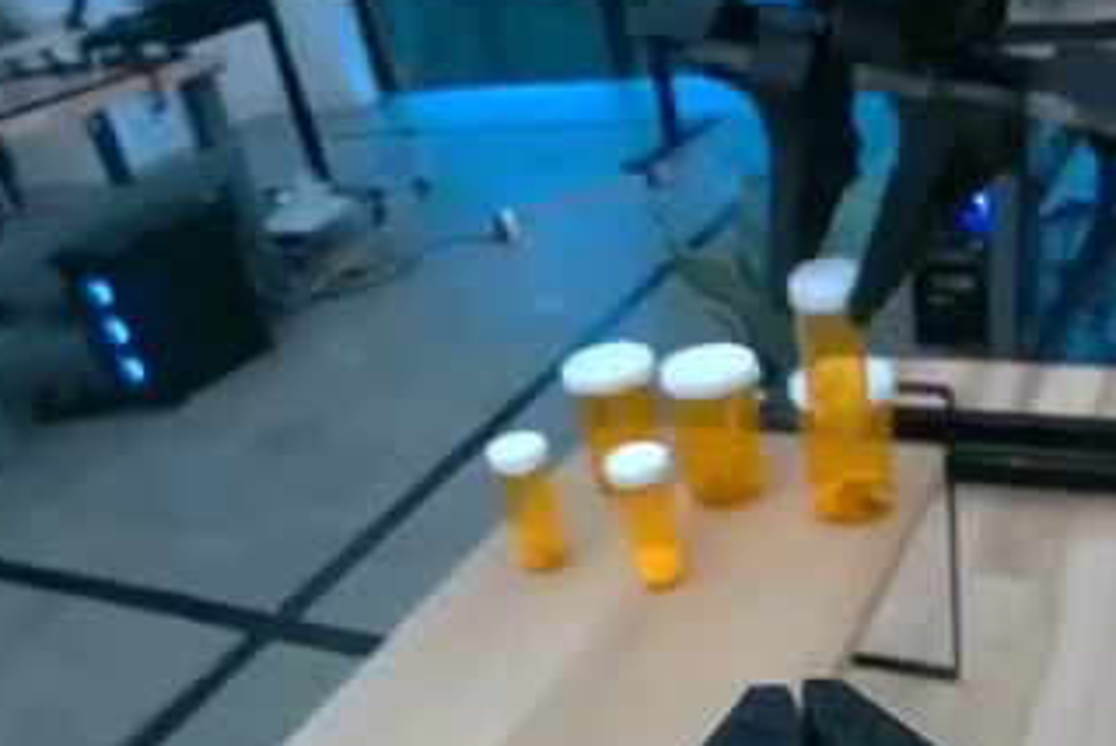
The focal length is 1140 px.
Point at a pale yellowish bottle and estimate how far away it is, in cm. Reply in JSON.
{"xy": [711, 373], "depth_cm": 52.3}
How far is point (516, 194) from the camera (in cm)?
463.6
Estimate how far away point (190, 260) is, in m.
3.32
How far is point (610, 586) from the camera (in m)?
0.51
